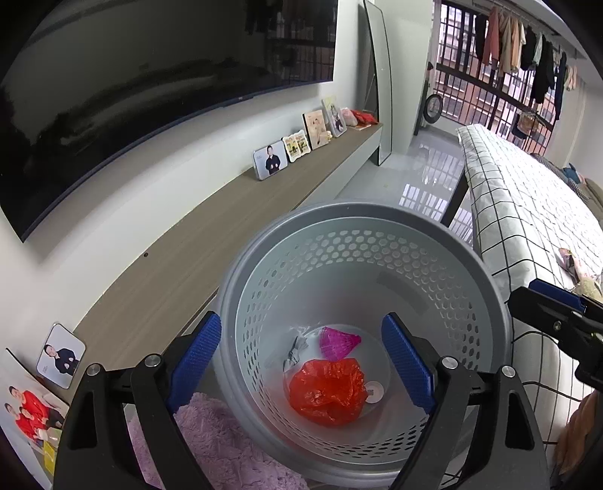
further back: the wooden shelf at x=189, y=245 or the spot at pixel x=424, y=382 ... the wooden shelf at x=189, y=245
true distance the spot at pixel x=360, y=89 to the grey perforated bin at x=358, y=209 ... 192.4 cm
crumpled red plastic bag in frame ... yep
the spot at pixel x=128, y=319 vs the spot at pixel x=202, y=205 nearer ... the spot at pixel x=128, y=319
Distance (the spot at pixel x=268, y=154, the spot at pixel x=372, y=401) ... 86.2 cm
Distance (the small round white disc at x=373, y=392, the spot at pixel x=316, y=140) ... 109.5 cm
